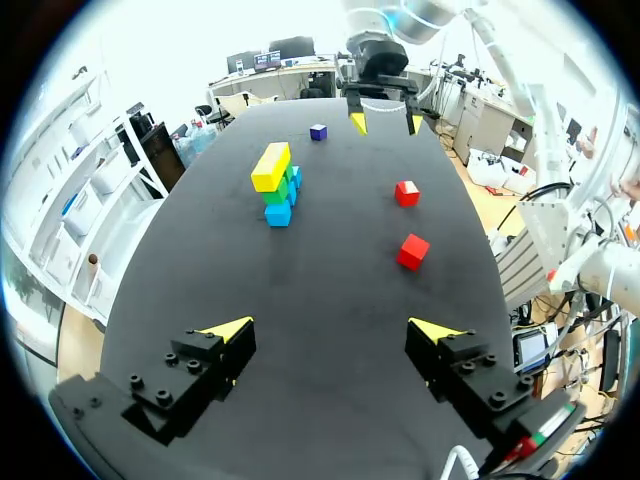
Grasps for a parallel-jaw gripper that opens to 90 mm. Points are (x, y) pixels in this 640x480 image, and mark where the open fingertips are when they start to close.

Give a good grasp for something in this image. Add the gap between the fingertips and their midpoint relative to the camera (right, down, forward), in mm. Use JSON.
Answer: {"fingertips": [[395, 246], [427, 265]], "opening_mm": 52, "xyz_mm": [110, 15, 270]}

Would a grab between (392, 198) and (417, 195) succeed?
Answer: Yes

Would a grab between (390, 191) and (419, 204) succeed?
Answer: Yes

